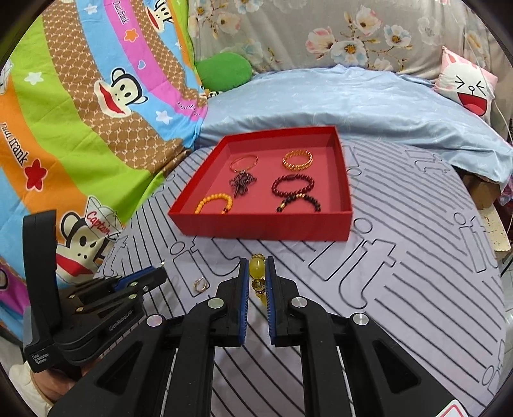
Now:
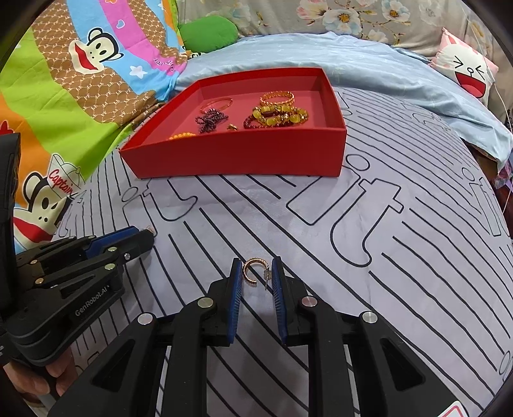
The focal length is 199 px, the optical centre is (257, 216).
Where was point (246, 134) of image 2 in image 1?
[278, 215]
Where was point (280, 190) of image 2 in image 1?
[304, 254]
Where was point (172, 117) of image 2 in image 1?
[207, 176]
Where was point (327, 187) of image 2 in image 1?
[338, 250]
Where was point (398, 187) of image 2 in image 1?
[393, 244]
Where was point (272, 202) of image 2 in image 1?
[298, 264]
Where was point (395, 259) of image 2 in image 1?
[384, 303]
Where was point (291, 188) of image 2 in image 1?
[312, 252]
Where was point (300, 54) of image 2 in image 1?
[314, 100]
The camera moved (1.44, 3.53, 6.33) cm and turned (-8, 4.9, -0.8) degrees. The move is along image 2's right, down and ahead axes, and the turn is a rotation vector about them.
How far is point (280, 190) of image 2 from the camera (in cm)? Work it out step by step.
Match in image 1: (304, 254)
Lens distortion: small
Without the rotation = (304, 254) rotated by (8, -4.9, 0.8) degrees = (285, 226)
Parallax in y = 226 - 190 = 36 px
Pixels from centre = 226 - 216 = 10 px
Depth = (focal length · move down - pixels from centre · move ahead) / parallax = (199 · 3.53 - 10 · 6.33) / 36 = (702.47 - 63.3) / 36 = 639.17 / 36 = 17.8 cm
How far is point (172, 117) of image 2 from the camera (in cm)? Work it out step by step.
Match in image 1: (207, 176)
Lens distortion: too large to triangulate
Depth ≈ 27.0 cm
